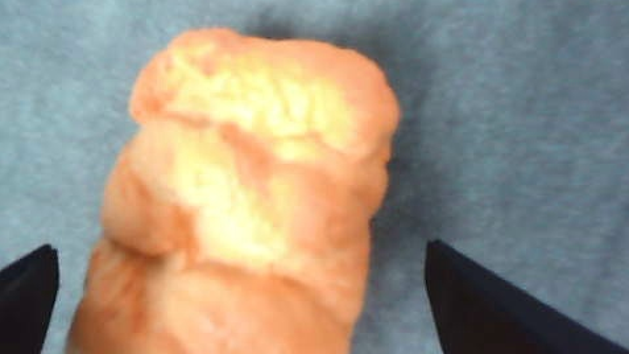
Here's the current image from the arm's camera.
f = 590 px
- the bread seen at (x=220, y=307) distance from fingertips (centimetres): 2
